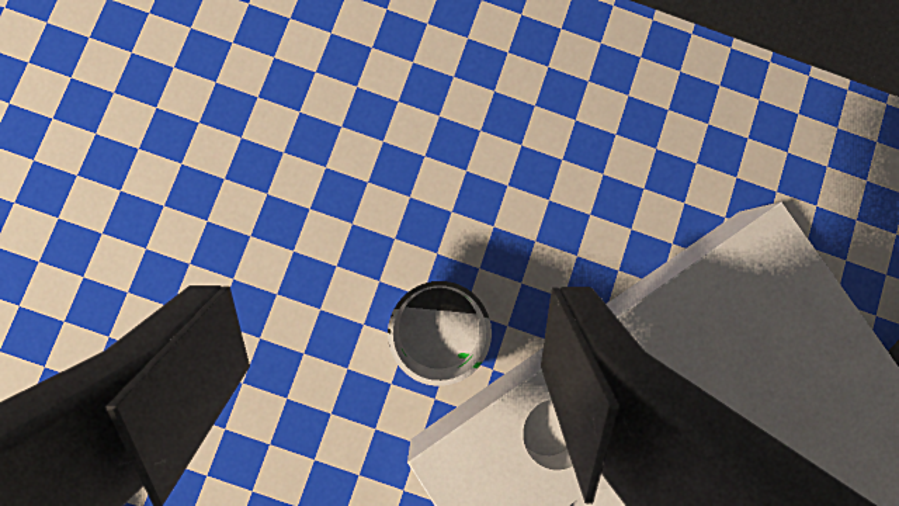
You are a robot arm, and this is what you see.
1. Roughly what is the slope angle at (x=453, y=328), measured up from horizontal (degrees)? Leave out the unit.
0
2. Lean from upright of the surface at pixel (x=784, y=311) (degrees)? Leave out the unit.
90
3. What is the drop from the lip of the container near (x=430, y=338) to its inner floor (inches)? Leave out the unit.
0.6
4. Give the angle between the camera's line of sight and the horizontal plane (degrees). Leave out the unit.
85
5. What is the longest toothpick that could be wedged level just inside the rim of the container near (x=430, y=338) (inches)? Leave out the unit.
1.2
